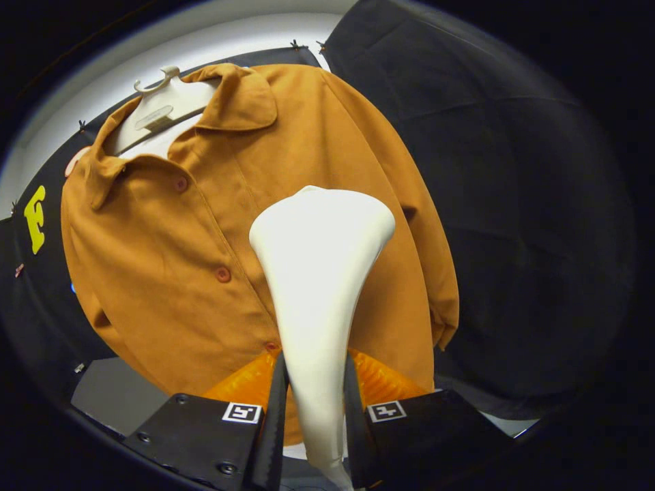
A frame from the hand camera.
Camera distance of the spot at (410, 339)?
22.4 centimetres.
What's the depth of the button located at (224, 274) in this frame?
19.0 centimetres.
How much is the distance from the garment steamer located at (318, 273) to the spot at (217, 279)?
12.3 centimetres.
Need the closer of the garment steamer located at (318, 273) and the spot at (190, 135) to the camera.
The garment steamer located at (318, 273).
Are the camera and the spot at (320, 179) separated by more than 50 centimetres? (yes/no)
No.
What is the Euclidean distance between the button located at (224, 274) and the spot at (410, 339)?
21.7 centimetres.
Measure the orange shirt located at (201, 260) to the spot at (417, 194), straight line.
22.7 centimetres.
